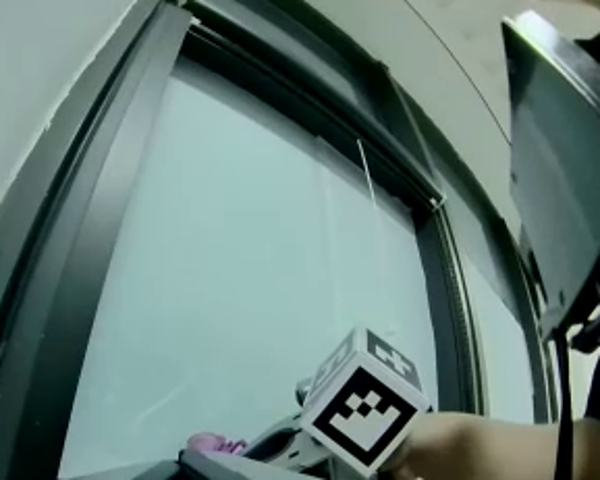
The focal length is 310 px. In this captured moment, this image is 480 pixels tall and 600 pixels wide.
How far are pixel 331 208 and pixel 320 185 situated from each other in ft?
0.176

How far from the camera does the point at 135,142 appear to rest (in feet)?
0.943

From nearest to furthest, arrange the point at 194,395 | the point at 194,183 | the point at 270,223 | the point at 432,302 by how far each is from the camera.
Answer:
1. the point at 194,395
2. the point at 194,183
3. the point at 270,223
4. the point at 432,302

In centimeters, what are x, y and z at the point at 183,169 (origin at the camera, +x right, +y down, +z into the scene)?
(-15.9, -10.6, 43.3)

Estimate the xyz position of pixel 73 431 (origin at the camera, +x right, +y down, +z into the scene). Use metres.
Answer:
(-0.185, 0.164, 0.186)

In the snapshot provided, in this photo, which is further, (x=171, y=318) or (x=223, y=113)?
(x=223, y=113)

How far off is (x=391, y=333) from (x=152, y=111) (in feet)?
1.883

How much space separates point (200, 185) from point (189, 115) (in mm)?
152

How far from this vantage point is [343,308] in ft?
1.824

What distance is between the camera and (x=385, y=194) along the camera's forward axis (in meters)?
0.921

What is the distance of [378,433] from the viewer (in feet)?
0.607

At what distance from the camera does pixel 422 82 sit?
1716 mm

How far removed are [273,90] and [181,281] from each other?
0.495 meters

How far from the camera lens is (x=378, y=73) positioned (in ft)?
5.246

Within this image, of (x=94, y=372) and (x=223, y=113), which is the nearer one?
(x=94, y=372)

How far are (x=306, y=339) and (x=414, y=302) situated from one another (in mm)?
418

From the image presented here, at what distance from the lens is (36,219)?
17.6cm

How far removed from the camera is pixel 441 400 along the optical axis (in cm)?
69.3

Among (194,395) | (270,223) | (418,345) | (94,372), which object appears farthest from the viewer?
(418,345)

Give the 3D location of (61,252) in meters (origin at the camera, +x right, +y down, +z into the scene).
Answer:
(-0.176, 0.002, 0.191)

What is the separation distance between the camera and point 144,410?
0.799ft

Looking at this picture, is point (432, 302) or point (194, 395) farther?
point (432, 302)

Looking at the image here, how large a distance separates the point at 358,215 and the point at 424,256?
29.4cm
